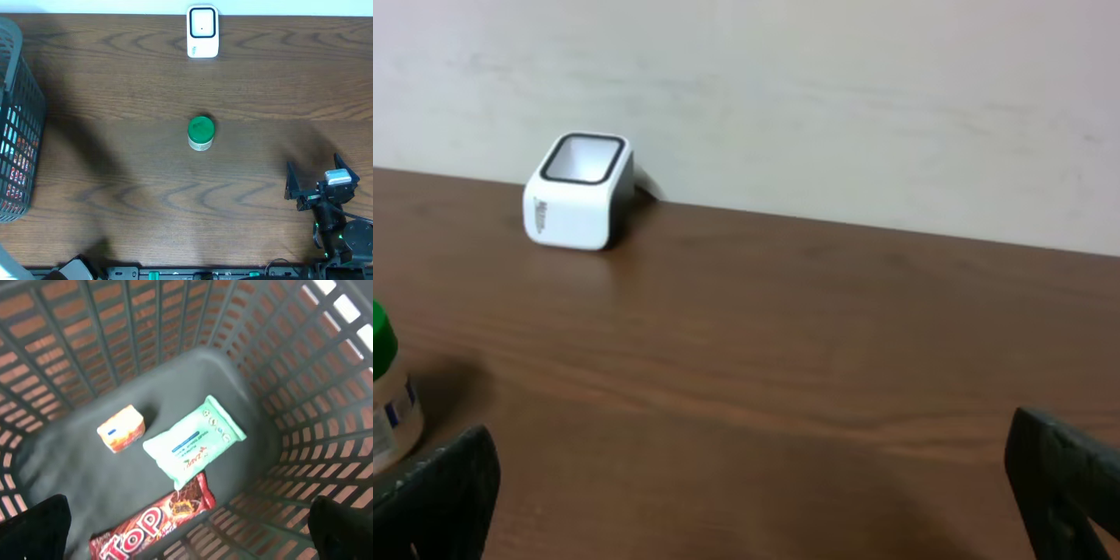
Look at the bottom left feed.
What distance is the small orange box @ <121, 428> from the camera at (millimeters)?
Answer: ~308 millimeters
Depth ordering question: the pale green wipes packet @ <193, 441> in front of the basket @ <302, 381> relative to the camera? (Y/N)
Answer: N
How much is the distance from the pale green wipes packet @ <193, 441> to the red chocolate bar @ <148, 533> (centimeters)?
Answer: ~13.6 centimeters
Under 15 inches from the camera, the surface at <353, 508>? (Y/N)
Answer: Y
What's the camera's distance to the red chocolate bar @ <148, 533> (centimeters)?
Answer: ~32.9 centimeters
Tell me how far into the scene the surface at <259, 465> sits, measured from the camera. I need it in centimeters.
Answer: ~38.3 centimeters
